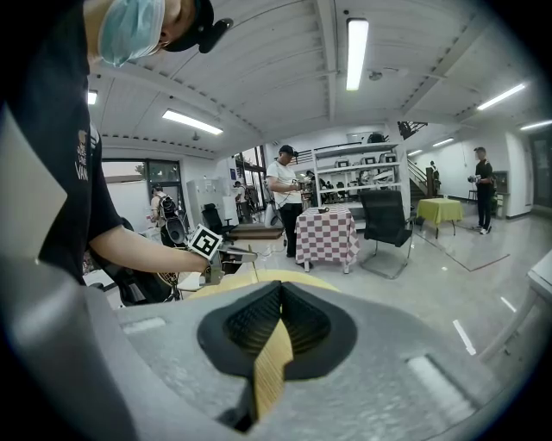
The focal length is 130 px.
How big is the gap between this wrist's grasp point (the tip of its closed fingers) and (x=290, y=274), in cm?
48.9

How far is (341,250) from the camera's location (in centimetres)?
141.8

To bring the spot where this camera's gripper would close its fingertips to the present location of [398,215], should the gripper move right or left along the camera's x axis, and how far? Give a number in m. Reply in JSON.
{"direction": "right", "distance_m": 1.188}

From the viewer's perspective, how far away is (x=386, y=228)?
46.39 inches

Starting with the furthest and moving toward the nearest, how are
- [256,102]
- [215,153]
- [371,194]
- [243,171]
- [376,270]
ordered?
[243,171]
[215,153]
[256,102]
[376,270]
[371,194]

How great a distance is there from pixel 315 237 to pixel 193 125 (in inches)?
105.52

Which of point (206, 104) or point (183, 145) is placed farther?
point (183, 145)

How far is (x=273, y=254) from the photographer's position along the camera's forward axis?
7.909ft

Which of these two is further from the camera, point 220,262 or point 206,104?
point 206,104

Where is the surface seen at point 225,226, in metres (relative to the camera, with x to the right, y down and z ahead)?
(-1.573, 0.309, 3.659)

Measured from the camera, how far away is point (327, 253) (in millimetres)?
1508

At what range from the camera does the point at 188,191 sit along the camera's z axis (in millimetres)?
3304

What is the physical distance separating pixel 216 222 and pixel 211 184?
116.9cm

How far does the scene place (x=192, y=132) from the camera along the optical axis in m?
2.515

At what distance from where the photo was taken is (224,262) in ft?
1.088

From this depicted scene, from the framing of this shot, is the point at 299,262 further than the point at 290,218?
No

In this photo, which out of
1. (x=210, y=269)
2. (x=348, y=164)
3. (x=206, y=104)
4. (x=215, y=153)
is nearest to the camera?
(x=210, y=269)

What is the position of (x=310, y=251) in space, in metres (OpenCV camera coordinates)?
(0.391, 0.437, 1.586)

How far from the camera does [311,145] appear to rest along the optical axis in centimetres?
716.2

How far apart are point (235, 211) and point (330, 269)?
11.980 ft

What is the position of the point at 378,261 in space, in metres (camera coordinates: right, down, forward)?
(1.389, 0.632, 1.516)

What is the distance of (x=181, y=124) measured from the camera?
2.076m

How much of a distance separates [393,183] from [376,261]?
1798 mm

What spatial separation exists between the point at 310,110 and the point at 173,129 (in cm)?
318.8

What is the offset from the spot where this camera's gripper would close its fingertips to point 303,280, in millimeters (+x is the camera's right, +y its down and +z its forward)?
(106, 210, 392)

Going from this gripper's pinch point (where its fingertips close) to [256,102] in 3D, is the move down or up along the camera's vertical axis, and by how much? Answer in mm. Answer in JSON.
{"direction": "up", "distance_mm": 2299}

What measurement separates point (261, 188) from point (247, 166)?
1.264 m
